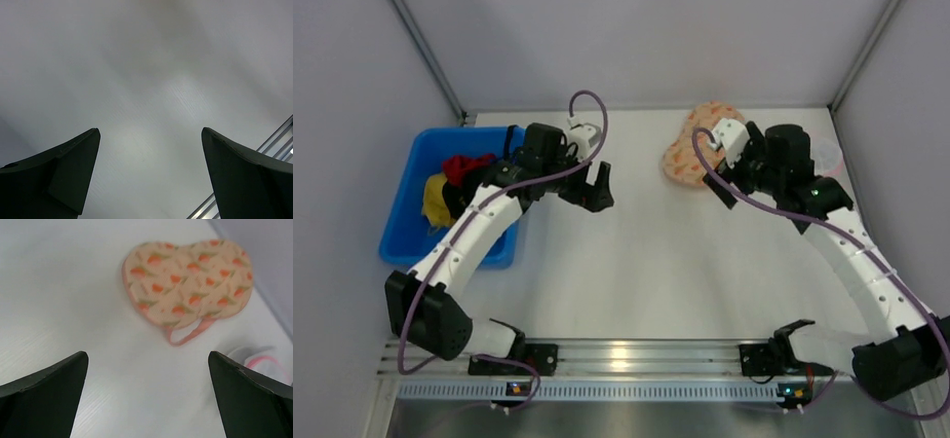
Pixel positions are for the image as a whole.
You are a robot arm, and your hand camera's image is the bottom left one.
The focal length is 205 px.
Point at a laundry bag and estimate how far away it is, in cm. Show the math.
Location: (189, 284)
Edges: (169, 243), (213, 321)
Apparent size = sqrt((213 - 169)^2 + (321 - 243)^2) = 90 px
Real size: about 19.8 cm
Depth = focal length * real size / apparent size = 205 * 19.8 / 90 = 45.1 cm
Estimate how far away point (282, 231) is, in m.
0.426
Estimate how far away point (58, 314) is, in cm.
35.9
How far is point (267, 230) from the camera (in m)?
0.444
